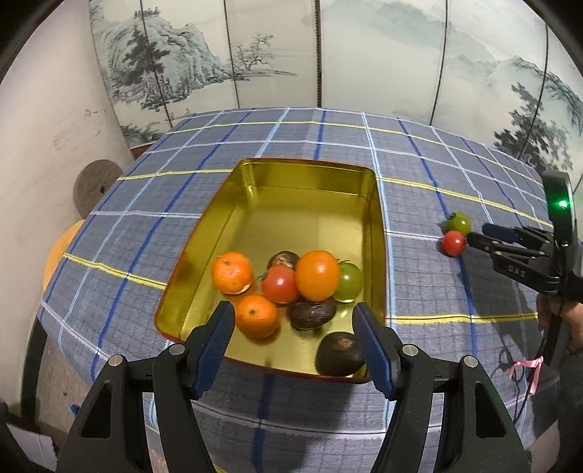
(1) Tell me the distance from the camera to the green tomato at (460, 223). Report lengths in inches. Format: JSON
Solution: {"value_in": 8.7}
(2) Distance, the gold-lined red tin at (379, 233) to the green tomato at (460, 223)? Report lengths in inches. Format: JSON
Solution: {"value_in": 5.0}
(3) Estimate depth: the red tomato at (279, 285). Report lengths in inches. Format: JSON
Solution: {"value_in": 7.1}
(4) Identify whichever of the gold-lined red tin at (379, 233) and point (306, 352) lies farther from the camera. Format: JSON
Solution: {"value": "gold-lined red tin at (379, 233)"}
(5) Tell me: point (193, 65) or point (475, 336), which is nearer the camera? Format: JSON
Solution: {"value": "point (475, 336)"}
(6) need distance the red tomato at (279, 285) to point (238, 89)
Report lengths in inches. Format: JSON
Solution: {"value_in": 45.7}
(7) Does point (144, 369) appear deeper in the image than point (238, 89)? Format: JSON
Solution: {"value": false}
